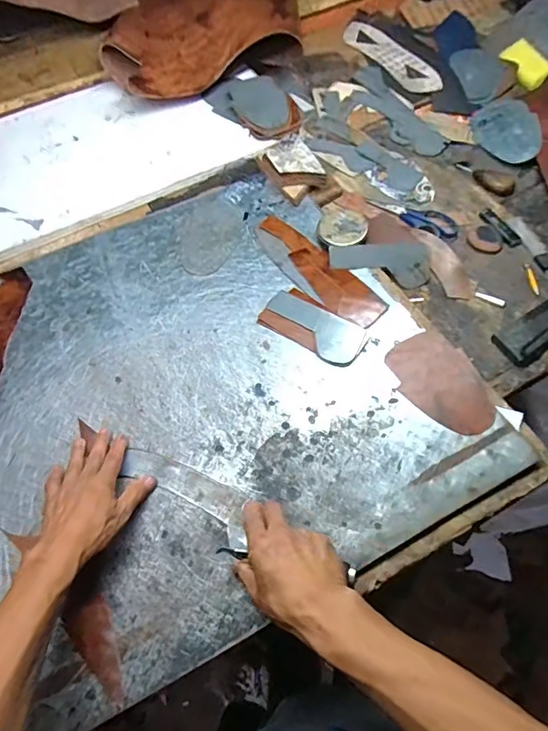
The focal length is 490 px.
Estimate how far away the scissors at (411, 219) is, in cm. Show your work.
Edges: (370, 201), (457, 235)
Physical span parallel to the image plane ≈ 15.5 cm
Span in the image = √((457 - 370)² + (235 - 201)²) = 93 px
Distance = focal length · physical span / span in the image = 490 · 15.5 / 93 = 81.7 cm
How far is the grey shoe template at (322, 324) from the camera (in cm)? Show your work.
Edges: (266, 305), (360, 352)
Physical span parallel to the image plane ≈ 14.7 cm
Span in the image = √((360 - 266)² + (352 - 305)²) = 105 px
Distance = focal length · physical span / span in the image = 490 · 14.7 / 105 = 68.6 cm
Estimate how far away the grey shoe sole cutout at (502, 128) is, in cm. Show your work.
Edges: (471, 131), (541, 131)
Physical span parallel to the image plane ≈ 13.3 cm
Span in the image = 541 - 471 = 70 px
Distance = focal length · physical span / span in the image = 490 · 13.3 / 70 = 93.1 cm
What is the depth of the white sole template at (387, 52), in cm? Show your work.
Edges: (349, 23), (439, 91)
Physical span parallel to the image plane ≈ 23.6 cm
Span in the image = √((439 - 349)² + (91 - 23)²) = 113 px
Distance = focal length · physical span / span in the image = 490 · 23.6 / 113 = 102.3 cm
